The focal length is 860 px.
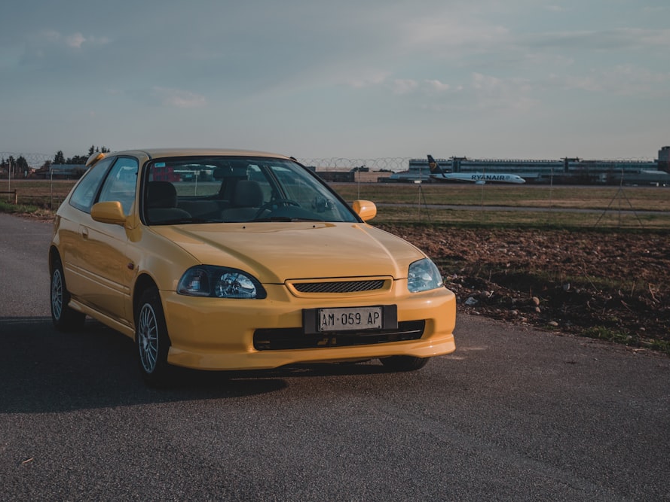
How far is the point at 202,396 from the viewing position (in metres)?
5.24

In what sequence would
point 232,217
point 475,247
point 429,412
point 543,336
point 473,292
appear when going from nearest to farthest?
point 429,412, point 232,217, point 543,336, point 473,292, point 475,247

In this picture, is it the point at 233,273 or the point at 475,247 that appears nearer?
the point at 233,273

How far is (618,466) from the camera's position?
13.1 ft

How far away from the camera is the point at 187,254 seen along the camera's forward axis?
5207mm

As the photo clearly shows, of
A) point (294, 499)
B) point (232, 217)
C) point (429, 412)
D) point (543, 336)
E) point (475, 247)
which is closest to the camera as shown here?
point (294, 499)

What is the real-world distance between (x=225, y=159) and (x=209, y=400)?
2.15 meters

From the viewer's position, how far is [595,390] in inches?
217

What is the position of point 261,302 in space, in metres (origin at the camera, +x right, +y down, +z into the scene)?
(-0.43, 0.30, 4.98)

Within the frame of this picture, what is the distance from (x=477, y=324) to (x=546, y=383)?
2.41 meters

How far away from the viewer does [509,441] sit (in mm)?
4359

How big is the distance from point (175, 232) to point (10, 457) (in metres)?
2.05

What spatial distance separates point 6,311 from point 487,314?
15.7 feet

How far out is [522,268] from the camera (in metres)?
11.4

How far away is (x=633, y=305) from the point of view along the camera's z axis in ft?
28.9

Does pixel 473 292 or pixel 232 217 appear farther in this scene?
pixel 473 292

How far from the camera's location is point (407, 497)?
3.52 metres

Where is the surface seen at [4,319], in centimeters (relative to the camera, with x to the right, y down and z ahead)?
(-305, 63, 788)

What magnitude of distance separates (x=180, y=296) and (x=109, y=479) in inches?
62.4

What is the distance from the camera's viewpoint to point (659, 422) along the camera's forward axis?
4.80 meters

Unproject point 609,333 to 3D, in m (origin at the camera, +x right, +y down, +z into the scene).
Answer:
(2.48, 0.74, 7.75)

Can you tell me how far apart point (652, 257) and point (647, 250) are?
151cm
